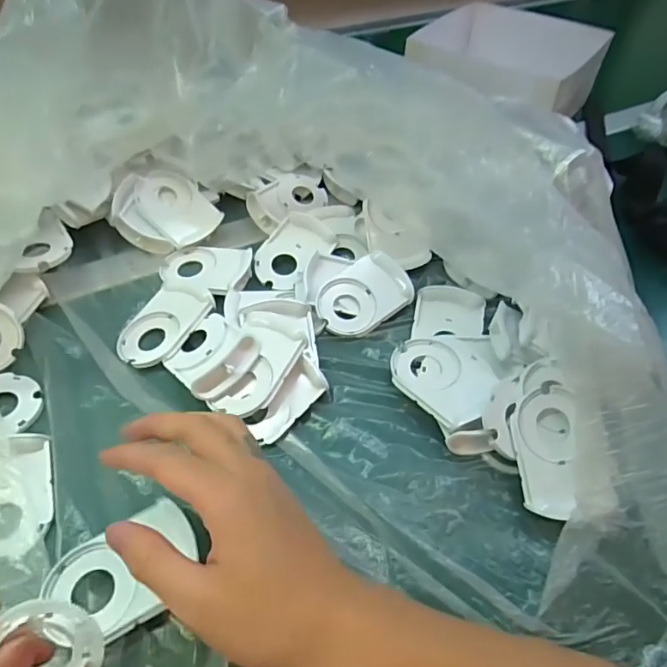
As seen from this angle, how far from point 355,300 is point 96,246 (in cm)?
25.3

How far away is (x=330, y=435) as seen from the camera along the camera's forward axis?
1.173ft

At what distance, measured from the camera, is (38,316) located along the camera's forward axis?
412 millimetres

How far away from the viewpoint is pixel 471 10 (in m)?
0.722

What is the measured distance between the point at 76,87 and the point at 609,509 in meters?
0.512

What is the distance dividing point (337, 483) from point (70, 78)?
0.384 meters

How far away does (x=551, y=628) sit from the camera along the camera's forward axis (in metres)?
0.271

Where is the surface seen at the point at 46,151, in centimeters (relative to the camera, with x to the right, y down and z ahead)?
(-23.6, -15.0, 41.1)

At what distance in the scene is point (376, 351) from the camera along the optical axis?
1.340 ft

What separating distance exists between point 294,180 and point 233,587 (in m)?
0.411

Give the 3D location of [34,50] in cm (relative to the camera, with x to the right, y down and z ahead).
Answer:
(-20.9, -19.8, 34.8)

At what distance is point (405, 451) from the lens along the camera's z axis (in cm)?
35.1

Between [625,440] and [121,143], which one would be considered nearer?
[625,440]

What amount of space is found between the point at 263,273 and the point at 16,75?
0.748ft

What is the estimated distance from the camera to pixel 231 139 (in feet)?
1.582

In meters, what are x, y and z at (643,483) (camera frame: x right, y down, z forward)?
(0.190, 0.092, 0.305)

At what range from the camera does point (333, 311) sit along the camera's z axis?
42.0 centimetres

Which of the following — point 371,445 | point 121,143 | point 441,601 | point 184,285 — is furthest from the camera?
point 121,143

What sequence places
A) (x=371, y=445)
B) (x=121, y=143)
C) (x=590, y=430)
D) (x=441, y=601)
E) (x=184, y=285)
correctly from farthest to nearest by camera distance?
(x=121, y=143), (x=184, y=285), (x=371, y=445), (x=590, y=430), (x=441, y=601)

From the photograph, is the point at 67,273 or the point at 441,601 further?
the point at 67,273

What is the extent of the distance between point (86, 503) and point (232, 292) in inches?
7.62

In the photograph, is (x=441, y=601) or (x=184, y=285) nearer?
(x=441, y=601)

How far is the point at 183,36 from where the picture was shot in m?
0.430
